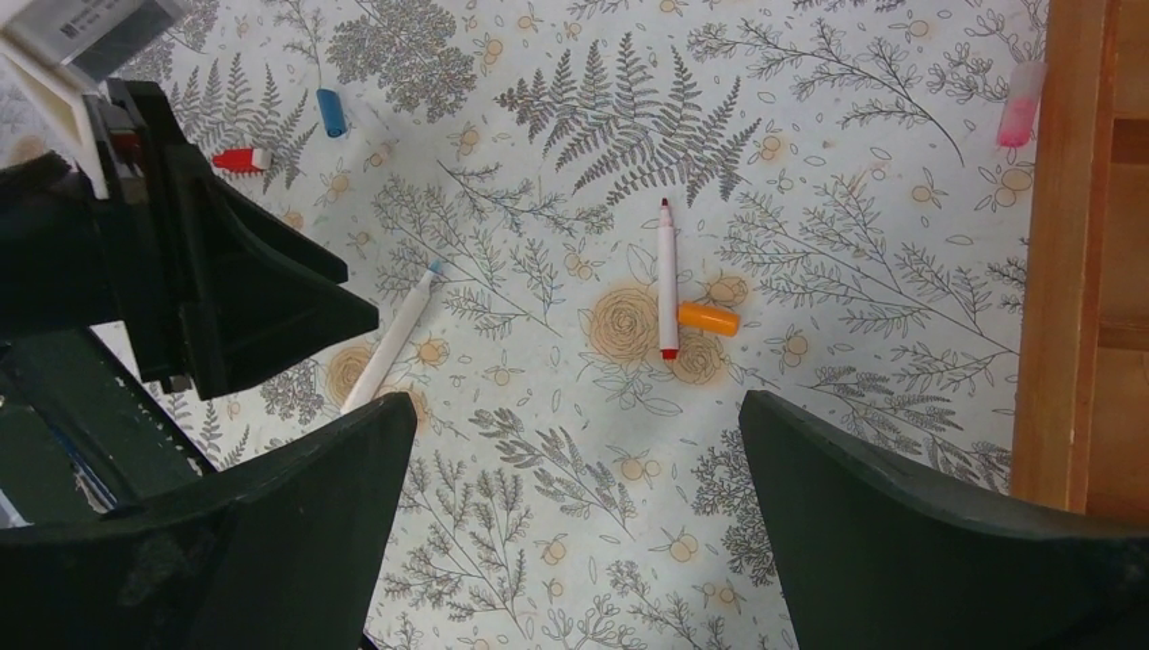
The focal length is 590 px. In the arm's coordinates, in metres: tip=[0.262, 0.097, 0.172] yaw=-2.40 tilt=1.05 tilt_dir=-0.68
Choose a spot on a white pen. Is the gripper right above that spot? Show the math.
White pen: at (668, 263)
Going straight down, the gripper lands at: (661, 413)
Error right in the image: about 0.007 m
Error up in the image: about 0.079 m
Image right, in the arm's axes = (cos(yaw), sin(yaw)) = (cos(-2.40), sin(-2.40)) = (-0.737, -0.675)
Image up, in the arm's axes = (-sin(yaw), cos(yaw)) = (0.675, -0.737)
Move = error right * image right + error up * image up = 0.007 * (-0.737, -0.675) + 0.079 * (0.675, -0.737) = (0.048, -0.063) m
New position = tip + move = (0.262, 0.097) + (0.048, -0.063) = (0.310, 0.034) m
Length of the move = sqrt(0.048^2 + (-0.063)^2) = 0.079 m
Lined up (within 0.02 m)? 0.079 >= 0.02, so no
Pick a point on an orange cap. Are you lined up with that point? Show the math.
Orange cap: at (712, 318)
Going straight down, the gripper lands at: (661, 413)
Error right in the image: about 0.028 m
Error up in the image: about 0.047 m
Image right, in the arm's axes = (cos(yaw), sin(yaw)) = (cos(-2.40), sin(-2.40)) = (-0.737, -0.675)
Image up, in the arm's axes = (-sin(yaw), cos(yaw)) = (0.675, -0.737)
Move = error right * image right + error up * image up = 0.028 * (-0.737, -0.675) + 0.047 * (0.675, -0.737) = (0.011, -0.054) m
New position = tip + move = (0.262, 0.097) + (0.011, -0.054) = (0.273, 0.043) m
Length of the move = sqrt(0.011^2 + (-0.054)^2) = 0.055 m
Lined up (within 0.02 m)? 0.055 >= 0.02, so no
